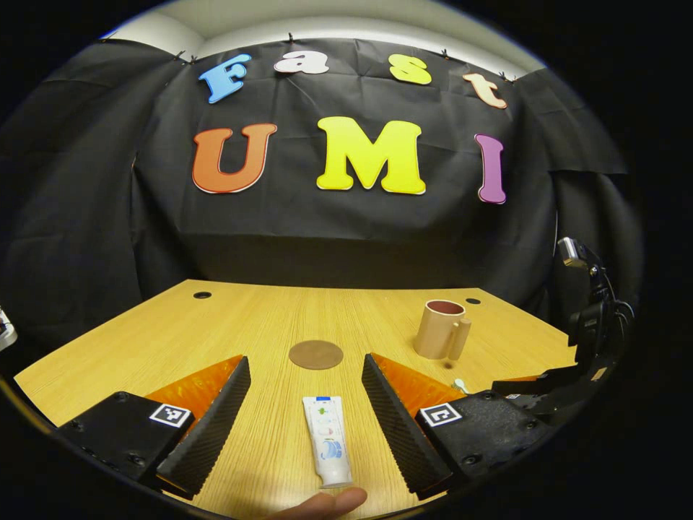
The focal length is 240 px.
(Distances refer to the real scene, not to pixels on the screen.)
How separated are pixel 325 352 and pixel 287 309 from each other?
0.639 feet

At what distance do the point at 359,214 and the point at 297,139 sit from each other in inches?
13.46

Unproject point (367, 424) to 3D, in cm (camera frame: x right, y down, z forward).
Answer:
(3.4, 20.8, 19.8)

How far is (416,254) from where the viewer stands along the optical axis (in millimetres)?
729

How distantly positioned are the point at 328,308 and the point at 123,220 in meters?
0.684

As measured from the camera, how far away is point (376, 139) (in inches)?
25.89

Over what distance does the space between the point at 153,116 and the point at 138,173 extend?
25.7 cm

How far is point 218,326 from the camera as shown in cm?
37.7

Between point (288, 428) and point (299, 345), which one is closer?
point (288, 428)

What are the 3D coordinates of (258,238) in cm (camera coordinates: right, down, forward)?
(-25.8, -7.3, 64.0)

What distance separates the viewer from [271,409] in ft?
0.674

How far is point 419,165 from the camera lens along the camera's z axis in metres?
0.687

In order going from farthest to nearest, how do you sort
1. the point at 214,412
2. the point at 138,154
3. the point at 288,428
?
the point at 138,154
the point at 288,428
the point at 214,412

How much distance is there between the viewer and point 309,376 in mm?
282

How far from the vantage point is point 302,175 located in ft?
2.132

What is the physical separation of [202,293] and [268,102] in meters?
0.752

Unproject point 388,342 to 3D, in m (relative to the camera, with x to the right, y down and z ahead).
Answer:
(0.081, 0.170, 0.395)

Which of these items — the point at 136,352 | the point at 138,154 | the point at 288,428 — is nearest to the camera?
the point at 288,428

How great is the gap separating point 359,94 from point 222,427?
958 millimetres

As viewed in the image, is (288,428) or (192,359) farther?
(192,359)

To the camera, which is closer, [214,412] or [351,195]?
[214,412]

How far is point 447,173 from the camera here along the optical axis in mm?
700

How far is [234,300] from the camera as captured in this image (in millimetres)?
525
